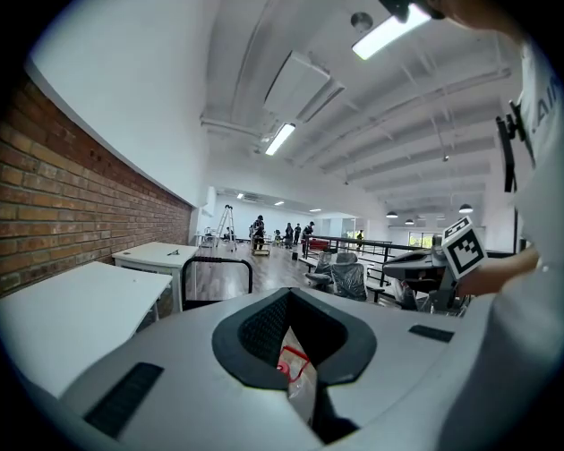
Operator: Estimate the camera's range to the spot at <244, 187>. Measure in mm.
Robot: Somewhere near 3821 mm.
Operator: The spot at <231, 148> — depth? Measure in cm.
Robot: Its depth is about 351.3 cm.
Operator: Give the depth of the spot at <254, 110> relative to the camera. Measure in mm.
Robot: It's 2129 mm away.
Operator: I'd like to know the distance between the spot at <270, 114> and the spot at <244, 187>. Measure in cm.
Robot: It's about 209.6 cm.
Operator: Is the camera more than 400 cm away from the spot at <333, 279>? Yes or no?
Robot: No.
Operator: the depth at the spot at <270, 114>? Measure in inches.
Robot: Somewhere near 88.2 in.
